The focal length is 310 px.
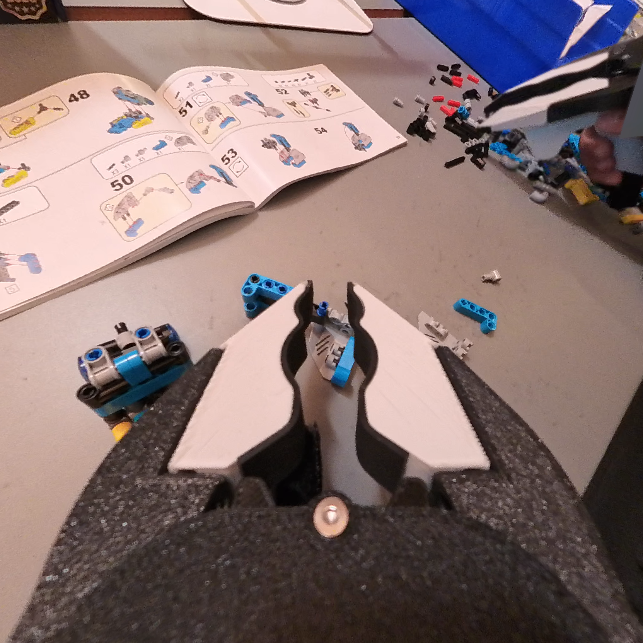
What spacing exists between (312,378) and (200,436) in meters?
0.112

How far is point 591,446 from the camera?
0.206m

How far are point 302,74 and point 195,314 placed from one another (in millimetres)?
273

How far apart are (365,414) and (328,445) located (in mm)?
103

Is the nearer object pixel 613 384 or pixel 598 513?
pixel 598 513

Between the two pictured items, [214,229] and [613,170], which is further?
[613,170]

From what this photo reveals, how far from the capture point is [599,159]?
284 mm

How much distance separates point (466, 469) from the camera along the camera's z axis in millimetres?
62

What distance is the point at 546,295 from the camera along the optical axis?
0.850ft

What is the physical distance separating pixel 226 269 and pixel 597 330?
11.96 inches

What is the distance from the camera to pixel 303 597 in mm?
44

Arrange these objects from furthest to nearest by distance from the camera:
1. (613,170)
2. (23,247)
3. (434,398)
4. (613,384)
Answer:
(613,170) > (613,384) > (23,247) > (434,398)

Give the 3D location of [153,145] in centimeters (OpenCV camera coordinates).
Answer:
(-10.5, -11.0, 19.8)

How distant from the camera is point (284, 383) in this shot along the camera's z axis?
8.3cm

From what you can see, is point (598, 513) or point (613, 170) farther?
point (613, 170)

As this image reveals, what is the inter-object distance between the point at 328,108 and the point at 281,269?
188mm

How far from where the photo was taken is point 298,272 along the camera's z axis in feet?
0.684

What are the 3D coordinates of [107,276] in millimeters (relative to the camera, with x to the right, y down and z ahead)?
(-118, -25, 177)

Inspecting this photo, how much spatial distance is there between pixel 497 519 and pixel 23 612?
0.168 meters

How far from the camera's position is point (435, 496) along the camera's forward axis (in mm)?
62

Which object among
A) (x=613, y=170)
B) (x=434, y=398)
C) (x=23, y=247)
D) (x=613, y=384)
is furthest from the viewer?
(x=613, y=170)

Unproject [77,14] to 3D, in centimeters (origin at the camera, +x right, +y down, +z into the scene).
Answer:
(-20.0, -25.3, 26.0)

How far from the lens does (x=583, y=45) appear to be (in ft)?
1.445
